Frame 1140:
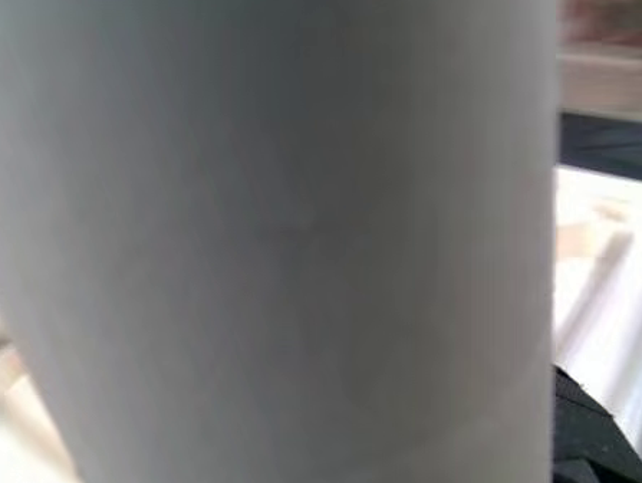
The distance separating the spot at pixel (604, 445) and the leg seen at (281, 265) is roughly 4.9 cm.
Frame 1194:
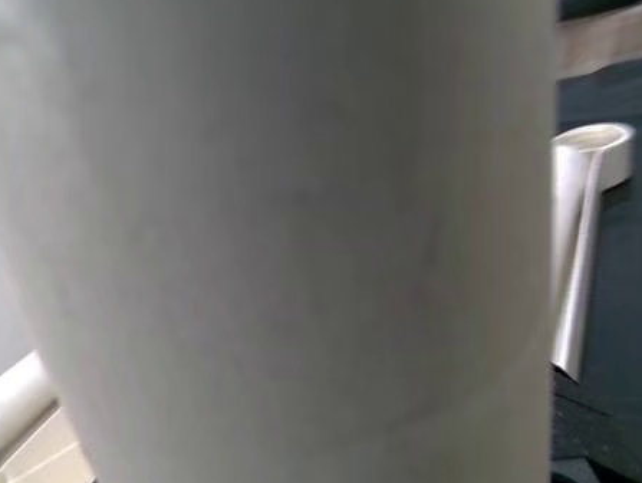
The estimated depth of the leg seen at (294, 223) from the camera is 4.7 cm.
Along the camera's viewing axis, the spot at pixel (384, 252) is 4.9 cm out.
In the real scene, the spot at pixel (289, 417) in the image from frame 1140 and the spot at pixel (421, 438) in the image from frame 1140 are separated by 1.3 cm, point to point.
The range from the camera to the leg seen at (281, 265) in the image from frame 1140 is 4.7 cm.
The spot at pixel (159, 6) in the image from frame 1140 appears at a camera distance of 4.1 cm.
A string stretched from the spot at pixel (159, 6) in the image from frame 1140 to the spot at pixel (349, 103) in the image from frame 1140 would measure 1.5 cm.
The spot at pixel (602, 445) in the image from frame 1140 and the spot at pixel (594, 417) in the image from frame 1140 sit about 0.7 cm from each other.
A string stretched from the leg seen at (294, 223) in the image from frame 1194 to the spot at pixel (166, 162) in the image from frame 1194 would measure 1.1 cm.
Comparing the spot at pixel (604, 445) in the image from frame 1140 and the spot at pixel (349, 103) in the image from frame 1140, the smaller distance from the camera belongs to the spot at pixel (349, 103) in the image from frame 1140.
